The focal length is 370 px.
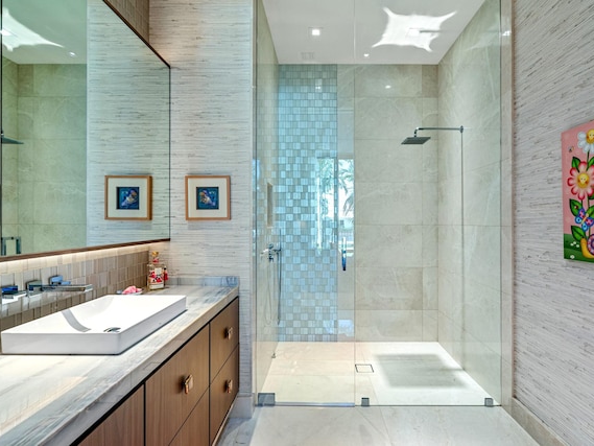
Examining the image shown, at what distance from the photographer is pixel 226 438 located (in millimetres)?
2168

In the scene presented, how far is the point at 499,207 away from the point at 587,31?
3.66ft

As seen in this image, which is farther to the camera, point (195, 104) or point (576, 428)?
point (195, 104)

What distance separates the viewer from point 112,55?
1.92 metres

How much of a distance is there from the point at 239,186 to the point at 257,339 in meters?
1.05

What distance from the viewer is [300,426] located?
227 cm

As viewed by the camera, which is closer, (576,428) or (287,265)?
(576,428)

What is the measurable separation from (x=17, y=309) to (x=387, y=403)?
2.21 metres

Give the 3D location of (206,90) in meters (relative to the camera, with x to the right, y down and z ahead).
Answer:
(-0.59, -0.86, 2.44)

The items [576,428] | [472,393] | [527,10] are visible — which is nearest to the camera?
[576,428]

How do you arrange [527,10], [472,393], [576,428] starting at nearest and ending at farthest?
[576,428]
[527,10]
[472,393]

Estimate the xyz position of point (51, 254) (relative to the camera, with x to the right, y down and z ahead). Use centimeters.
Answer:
(-97, 12, 149)

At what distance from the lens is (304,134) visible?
8.76 feet

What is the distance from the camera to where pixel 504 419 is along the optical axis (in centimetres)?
235

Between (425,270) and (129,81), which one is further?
(425,270)

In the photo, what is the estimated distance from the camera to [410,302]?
8.95ft

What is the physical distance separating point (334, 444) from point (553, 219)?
67.4 inches

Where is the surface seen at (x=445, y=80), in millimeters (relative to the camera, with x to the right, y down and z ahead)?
(1071, -1025, 2661)

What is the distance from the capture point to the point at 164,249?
245cm

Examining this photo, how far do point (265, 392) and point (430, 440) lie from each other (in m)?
1.09

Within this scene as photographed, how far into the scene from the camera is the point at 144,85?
7.16 feet

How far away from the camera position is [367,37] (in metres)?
2.66

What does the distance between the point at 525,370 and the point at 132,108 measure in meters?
2.78
